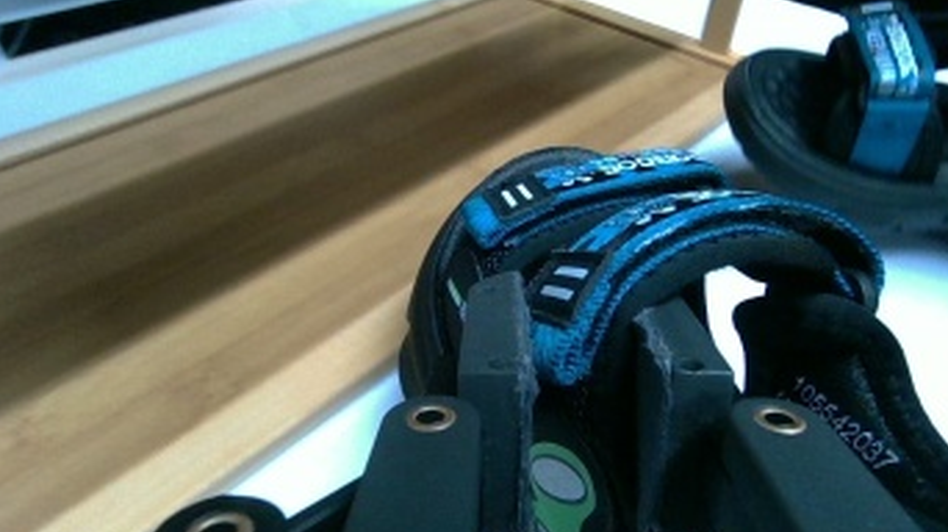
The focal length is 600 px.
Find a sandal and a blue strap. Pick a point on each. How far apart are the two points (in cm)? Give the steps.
Sandal: at (921, 153), depth ≈ 22.0 cm
Blue strap: at (885, 26), depth ≈ 21.9 cm
Offset in the image plane ≈ 4.9 cm
Depth offset = 22.0 - 21.9 = 0.1 cm
Straight-line distance = √(offset in the image plane² + depth offset²) = √(4.9² + 0.1²) = 4.9 cm
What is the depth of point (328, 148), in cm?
29.0
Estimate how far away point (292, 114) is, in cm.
31.1
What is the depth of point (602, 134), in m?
0.308
